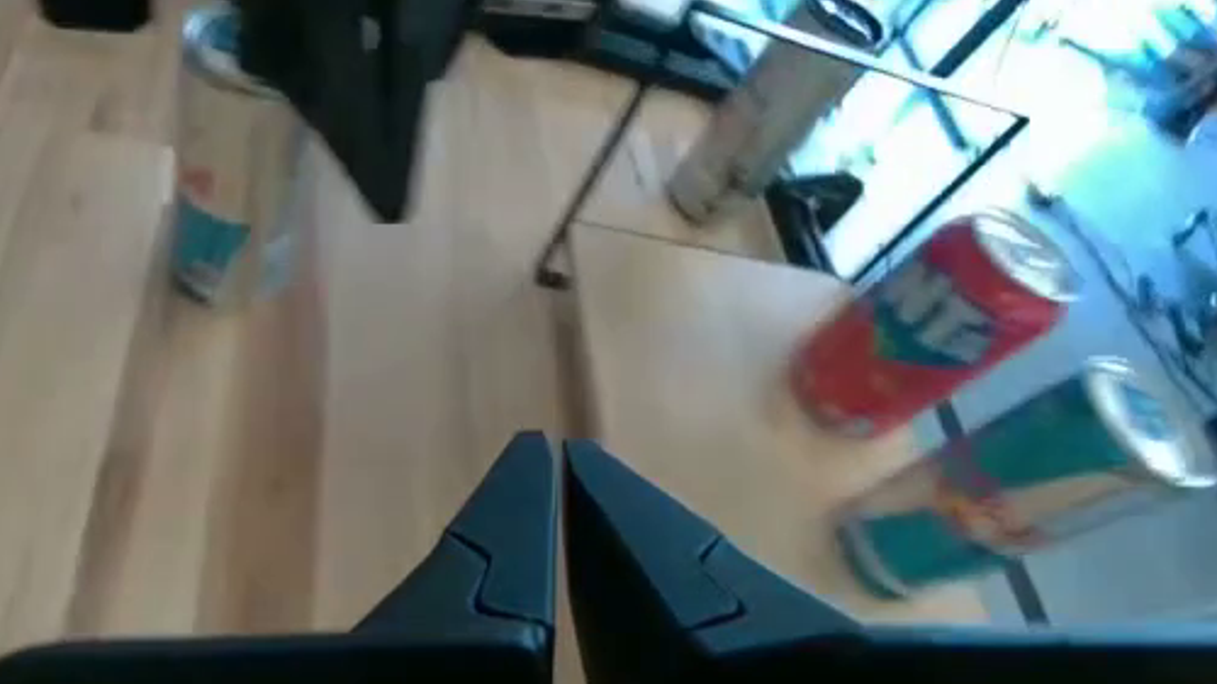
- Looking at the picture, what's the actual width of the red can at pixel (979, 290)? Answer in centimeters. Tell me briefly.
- About 5.9 cm across.
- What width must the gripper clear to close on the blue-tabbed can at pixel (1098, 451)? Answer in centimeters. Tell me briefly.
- About 5.0 cm, judging by the image.
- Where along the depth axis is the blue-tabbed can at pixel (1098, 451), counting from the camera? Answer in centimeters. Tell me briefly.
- It's about 27.1 cm away.
